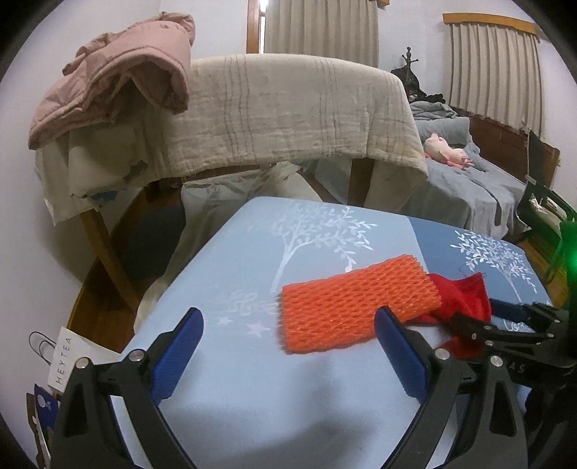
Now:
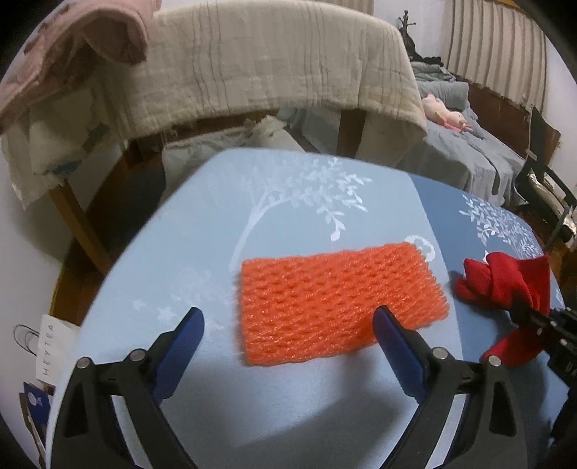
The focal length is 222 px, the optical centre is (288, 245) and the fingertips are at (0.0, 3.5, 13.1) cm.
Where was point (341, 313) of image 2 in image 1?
[352, 311]
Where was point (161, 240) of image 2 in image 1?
[212, 268]
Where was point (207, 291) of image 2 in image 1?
[256, 305]
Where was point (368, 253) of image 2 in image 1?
[372, 268]
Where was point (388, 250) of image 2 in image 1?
[388, 264]
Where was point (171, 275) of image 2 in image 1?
[225, 294]
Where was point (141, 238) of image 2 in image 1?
[193, 266]
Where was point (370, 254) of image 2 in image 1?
[374, 269]
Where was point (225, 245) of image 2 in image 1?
[267, 274]
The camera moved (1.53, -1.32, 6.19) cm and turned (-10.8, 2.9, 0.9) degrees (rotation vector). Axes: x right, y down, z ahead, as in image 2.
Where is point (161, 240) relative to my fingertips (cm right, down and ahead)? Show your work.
Same point in image 1: (212, 268)
Lens distortion: too large to triangulate
Depth ≈ 17.2 cm
Right of the camera ≈ -11.3 cm
Down from the camera ≈ -0.5 cm
Offset = (right, down, depth) - fingertips = (-11.3, -0.5, 17.2) - (0.0, 3.5, 13.1) = (-11.3, -4.0, 4.1) cm
Between the fingers? no
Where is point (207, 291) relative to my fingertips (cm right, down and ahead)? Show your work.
Same point in image 1: (256, 305)
Lens distortion: too large to triangulate
Depth ≈ 14.1 cm
Right of the camera ≈ -5.5 cm
Down from the camera ≈ 3.1 cm
Offset = (right, down, depth) - fingertips = (-5.5, 3.1, 14.1) - (0.0, 3.5, 13.1) = (-5.5, -0.4, 1.0) cm
Between the fingers? no
